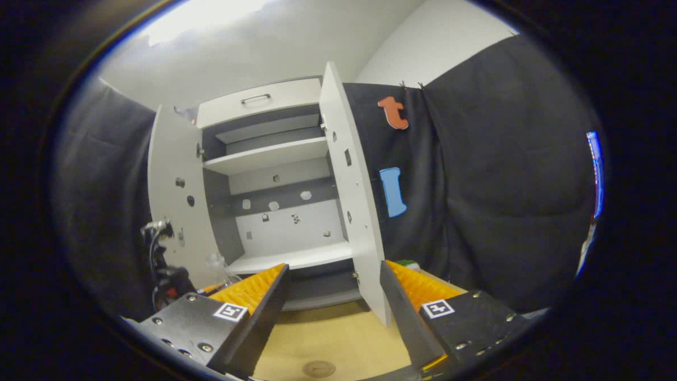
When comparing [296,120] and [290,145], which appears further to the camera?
[296,120]

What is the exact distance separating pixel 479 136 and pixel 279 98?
110.6cm

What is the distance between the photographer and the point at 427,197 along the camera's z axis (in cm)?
106.8

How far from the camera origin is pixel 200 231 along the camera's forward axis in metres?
0.42

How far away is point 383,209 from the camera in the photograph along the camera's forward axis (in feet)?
3.37

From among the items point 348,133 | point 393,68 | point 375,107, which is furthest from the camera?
point 393,68

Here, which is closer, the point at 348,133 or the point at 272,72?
the point at 348,133

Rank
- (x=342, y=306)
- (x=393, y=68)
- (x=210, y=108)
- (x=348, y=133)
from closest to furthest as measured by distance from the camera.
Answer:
1. (x=348, y=133)
2. (x=210, y=108)
3. (x=342, y=306)
4. (x=393, y=68)

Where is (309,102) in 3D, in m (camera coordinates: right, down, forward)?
(-0.106, -0.376, 0.599)

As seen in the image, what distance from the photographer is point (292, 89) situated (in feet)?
1.95

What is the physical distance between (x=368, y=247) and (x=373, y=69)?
2344mm

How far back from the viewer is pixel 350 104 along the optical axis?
1.02 metres

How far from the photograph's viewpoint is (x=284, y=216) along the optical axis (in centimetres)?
83.4

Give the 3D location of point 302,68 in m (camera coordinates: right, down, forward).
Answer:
(-0.462, -1.852, 1.878)

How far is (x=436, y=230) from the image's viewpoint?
109.4cm

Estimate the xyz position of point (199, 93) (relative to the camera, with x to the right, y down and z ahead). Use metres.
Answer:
(-1.897, -1.515, 1.574)

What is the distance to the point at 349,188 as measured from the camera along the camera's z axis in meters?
0.44

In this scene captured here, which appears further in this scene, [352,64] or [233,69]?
[352,64]

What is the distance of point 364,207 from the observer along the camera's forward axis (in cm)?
36.5

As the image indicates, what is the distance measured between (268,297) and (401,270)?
100mm

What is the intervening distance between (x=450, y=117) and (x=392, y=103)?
42.8 centimetres

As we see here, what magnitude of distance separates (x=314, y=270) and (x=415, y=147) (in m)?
1.05

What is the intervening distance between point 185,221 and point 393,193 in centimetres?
101.3
